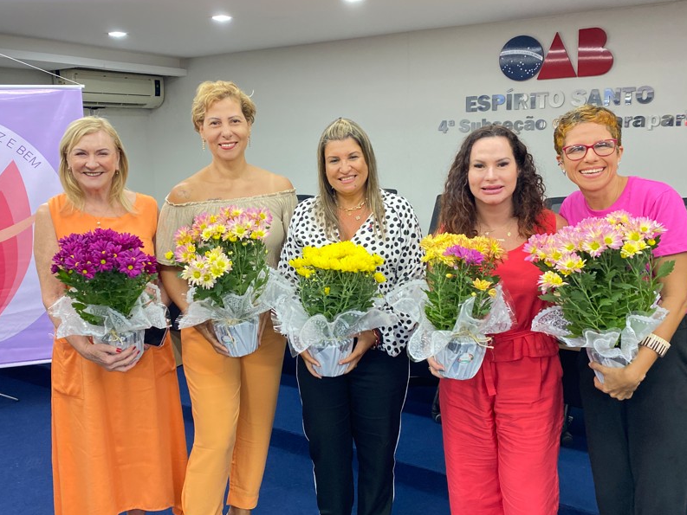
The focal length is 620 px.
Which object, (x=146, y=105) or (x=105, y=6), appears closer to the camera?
(x=105, y=6)

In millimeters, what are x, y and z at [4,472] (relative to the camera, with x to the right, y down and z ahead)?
(-1563, 991, 2829)

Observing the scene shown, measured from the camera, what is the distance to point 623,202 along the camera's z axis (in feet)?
5.42

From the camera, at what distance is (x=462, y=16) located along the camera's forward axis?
15.5 ft

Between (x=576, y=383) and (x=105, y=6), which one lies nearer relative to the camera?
(x=576, y=383)

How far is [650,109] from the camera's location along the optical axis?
15.0ft

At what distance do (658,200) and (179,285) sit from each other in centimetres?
143

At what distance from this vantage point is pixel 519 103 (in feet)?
16.5

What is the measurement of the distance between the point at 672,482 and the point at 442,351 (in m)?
0.68

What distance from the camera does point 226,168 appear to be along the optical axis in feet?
6.70

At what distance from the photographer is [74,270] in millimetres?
1643

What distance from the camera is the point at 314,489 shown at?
2.65 meters

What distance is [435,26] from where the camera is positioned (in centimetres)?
514

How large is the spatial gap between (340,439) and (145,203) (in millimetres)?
993

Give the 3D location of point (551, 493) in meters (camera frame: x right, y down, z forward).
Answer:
(0.60, 0.68, 1.80)

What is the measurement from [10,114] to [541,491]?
294 centimetres

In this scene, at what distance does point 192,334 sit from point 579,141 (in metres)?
1.27

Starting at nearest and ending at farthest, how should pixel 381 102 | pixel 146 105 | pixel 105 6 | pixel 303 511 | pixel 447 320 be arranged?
pixel 447 320
pixel 303 511
pixel 105 6
pixel 381 102
pixel 146 105

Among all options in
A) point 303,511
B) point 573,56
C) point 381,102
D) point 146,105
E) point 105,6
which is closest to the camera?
point 303,511

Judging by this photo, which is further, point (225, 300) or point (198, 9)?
point (198, 9)

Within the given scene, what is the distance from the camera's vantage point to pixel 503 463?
1799 millimetres

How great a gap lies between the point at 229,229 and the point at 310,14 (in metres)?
3.24

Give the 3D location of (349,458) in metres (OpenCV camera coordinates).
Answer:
(0.02, 0.64, 1.98)
